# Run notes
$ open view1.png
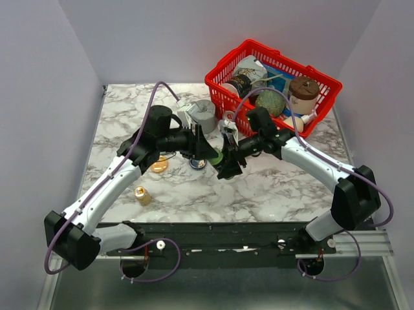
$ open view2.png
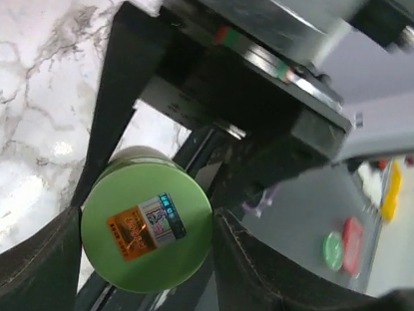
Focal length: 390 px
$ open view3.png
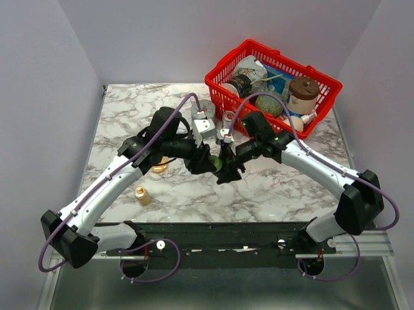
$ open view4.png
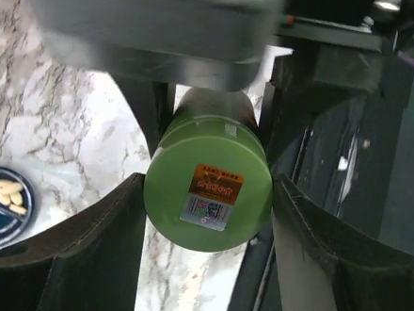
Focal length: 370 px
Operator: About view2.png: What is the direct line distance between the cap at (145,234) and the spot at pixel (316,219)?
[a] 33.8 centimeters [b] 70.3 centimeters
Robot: b
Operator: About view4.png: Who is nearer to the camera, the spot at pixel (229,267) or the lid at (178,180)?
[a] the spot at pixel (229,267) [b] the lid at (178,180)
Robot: b
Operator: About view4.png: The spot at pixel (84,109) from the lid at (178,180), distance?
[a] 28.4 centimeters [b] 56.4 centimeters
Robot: a
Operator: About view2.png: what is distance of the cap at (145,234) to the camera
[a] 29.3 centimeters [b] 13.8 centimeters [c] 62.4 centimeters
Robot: b
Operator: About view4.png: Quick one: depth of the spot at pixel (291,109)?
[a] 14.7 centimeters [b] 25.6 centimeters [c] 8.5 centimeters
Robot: a
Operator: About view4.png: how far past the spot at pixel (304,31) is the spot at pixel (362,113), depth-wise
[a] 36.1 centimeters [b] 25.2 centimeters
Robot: a
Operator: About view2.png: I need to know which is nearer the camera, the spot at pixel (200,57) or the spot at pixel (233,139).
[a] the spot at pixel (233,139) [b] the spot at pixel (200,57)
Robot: b
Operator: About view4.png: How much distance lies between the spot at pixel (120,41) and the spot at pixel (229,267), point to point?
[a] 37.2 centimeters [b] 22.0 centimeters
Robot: a
